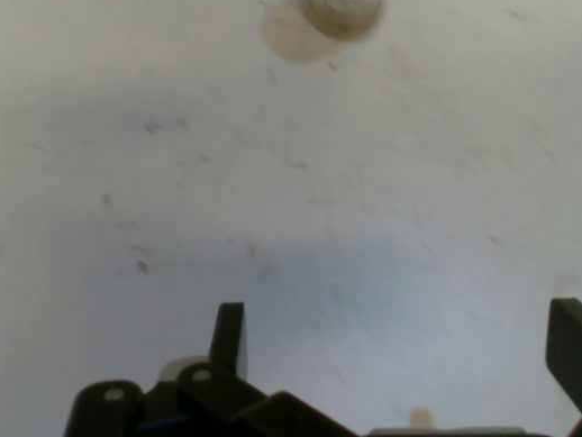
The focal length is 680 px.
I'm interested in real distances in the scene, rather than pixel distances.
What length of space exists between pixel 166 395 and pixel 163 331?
165 millimetres

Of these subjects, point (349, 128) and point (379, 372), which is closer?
point (379, 372)

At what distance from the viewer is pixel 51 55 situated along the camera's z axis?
34.0cm

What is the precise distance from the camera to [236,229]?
0.31m

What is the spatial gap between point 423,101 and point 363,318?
11.1 cm

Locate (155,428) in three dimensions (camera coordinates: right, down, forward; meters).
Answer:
(-0.024, 0.038, 0.122)

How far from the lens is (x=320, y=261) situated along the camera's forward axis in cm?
30.3

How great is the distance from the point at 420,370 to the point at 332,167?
99mm

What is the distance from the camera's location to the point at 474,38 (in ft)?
1.12

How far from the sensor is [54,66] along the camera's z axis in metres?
0.34

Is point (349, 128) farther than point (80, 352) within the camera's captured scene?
Yes

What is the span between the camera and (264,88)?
33.3cm

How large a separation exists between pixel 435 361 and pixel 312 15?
0.18 m

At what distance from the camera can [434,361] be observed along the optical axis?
0.29 metres

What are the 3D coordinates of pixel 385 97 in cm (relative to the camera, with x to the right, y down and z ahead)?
(4.6, -5.9, 33.1)

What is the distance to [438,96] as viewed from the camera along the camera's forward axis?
0.33 metres

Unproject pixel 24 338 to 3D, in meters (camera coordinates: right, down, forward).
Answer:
(-0.115, 0.052, 0.292)

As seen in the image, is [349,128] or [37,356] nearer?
[37,356]

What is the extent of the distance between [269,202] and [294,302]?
0.05 metres

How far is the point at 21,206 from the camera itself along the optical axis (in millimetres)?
312

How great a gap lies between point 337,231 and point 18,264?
0.473 feet
